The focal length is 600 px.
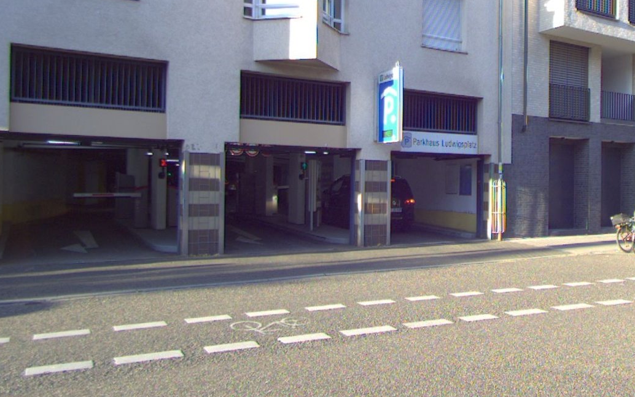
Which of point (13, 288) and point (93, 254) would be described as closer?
point (13, 288)

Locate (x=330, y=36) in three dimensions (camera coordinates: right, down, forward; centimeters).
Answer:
(30, -352, 1377)

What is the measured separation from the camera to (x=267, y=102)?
15.1 m

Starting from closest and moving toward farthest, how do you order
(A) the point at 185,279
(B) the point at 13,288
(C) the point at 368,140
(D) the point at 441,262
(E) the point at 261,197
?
(B) the point at 13,288, (A) the point at 185,279, (D) the point at 441,262, (C) the point at 368,140, (E) the point at 261,197

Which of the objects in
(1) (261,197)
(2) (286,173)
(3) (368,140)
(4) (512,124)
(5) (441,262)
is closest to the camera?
(5) (441,262)

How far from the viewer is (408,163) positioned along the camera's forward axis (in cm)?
2022

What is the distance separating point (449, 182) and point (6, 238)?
11331 millimetres

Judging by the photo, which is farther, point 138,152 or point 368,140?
point 138,152

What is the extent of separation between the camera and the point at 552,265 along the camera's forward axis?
10.8 metres

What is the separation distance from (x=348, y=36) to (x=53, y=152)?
50.3 ft

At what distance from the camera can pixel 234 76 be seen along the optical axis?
16.3 metres

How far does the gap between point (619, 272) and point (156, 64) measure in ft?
31.6

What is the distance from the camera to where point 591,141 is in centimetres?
1754

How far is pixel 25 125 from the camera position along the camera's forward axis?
11958 millimetres

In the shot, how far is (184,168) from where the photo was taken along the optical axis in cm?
1286

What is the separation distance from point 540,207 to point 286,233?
725 centimetres

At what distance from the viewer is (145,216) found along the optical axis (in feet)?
65.7

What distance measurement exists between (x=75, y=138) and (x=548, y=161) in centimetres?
1266

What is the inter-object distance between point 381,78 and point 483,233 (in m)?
5.13

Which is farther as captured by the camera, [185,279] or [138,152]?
[138,152]

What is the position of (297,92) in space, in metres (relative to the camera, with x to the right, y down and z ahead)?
(-0.57, -3.11, 18.77)

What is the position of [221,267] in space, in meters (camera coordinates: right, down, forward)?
(-1.64, 1.17, 11.28)

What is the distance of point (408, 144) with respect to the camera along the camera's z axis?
1515cm
